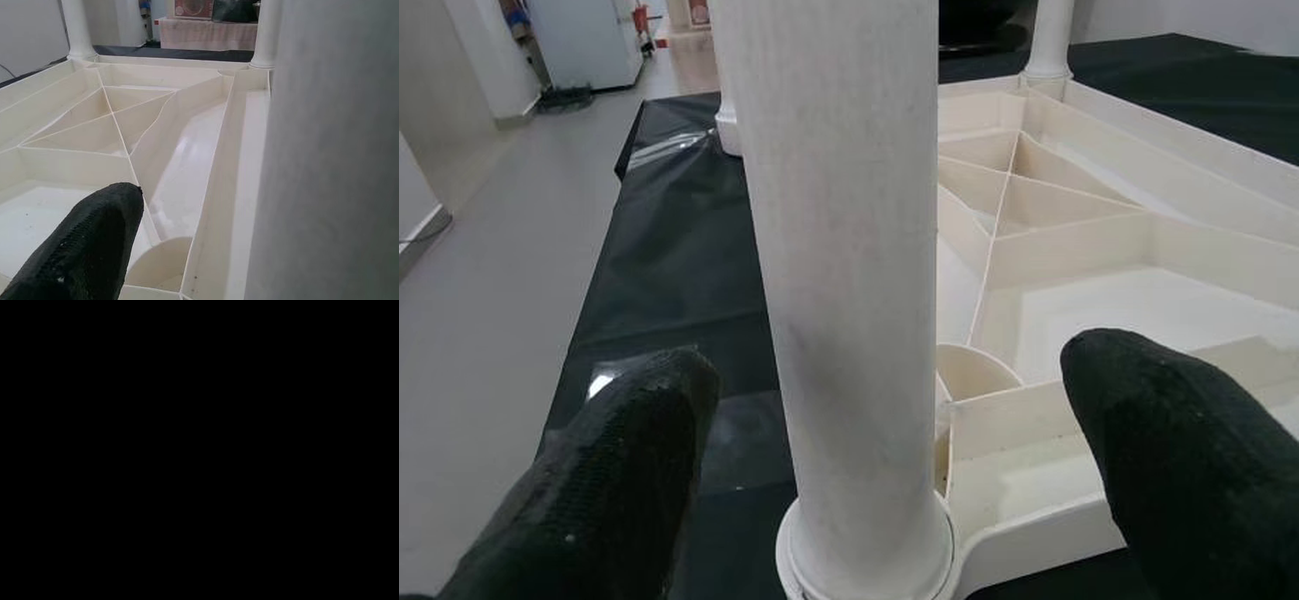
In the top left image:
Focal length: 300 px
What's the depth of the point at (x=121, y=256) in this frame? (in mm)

about 79 mm

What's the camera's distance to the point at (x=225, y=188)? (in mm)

about 236 mm

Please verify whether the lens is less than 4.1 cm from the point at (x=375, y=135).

no

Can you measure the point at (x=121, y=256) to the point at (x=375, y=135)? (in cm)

about 7.0 cm

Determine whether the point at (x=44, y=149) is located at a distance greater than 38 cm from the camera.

no

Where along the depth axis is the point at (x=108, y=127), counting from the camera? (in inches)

about 12.1 in

